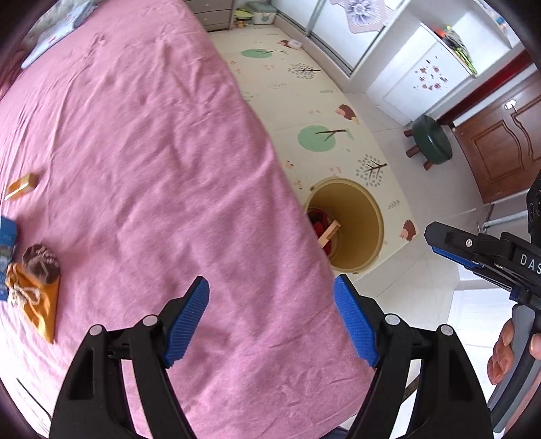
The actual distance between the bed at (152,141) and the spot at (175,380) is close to 0.324 m.
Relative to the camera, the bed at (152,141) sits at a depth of 0.247 m.
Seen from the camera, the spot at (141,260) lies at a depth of 0.212 m.
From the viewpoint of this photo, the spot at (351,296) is 0.093 m away.
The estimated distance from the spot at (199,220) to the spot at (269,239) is 0.089 m.
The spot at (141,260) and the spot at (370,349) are 0.245 m apart.
